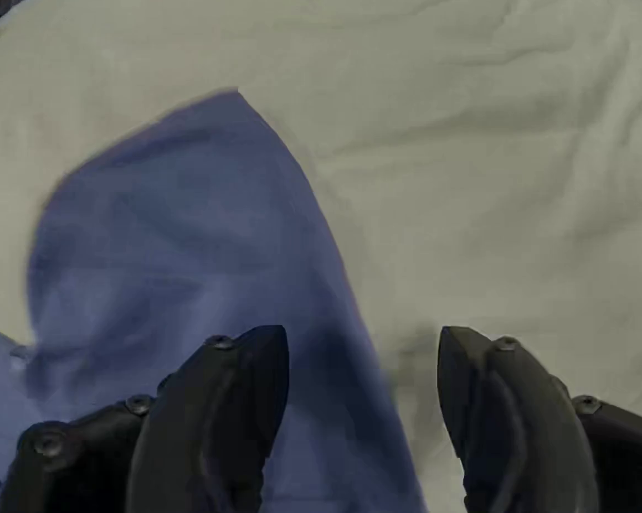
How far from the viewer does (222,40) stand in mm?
195

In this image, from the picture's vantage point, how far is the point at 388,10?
0.192 metres

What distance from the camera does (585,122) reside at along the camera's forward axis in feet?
0.479

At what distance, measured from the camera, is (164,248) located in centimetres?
13.7

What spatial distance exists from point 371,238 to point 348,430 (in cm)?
8.2

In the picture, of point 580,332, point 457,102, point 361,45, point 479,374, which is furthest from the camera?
point 361,45

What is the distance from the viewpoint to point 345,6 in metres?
0.198

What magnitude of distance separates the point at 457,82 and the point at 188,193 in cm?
16.9

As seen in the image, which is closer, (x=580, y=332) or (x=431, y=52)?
(x=580, y=332)

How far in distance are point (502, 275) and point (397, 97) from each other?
115 millimetres

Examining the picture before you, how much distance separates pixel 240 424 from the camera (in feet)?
0.253

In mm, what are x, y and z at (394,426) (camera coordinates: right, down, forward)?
(27, 69, 114)

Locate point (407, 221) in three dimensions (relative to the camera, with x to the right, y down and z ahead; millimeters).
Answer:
(39, -16, 139)

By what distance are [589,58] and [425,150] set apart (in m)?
0.211

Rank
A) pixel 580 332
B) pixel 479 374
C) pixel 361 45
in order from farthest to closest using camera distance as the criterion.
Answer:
pixel 361 45 > pixel 580 332 > pixel 479 374

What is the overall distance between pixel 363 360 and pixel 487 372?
0.054 meters

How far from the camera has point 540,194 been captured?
0.136 meters

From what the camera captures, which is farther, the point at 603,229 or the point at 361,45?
the point at 361,45

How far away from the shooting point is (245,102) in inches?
6.56

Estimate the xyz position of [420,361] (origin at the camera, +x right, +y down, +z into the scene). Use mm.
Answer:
(39, 44, 121)

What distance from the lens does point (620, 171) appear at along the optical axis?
0.133 meters

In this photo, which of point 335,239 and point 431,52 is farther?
point 431,52

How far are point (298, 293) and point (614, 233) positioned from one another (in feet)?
0.564
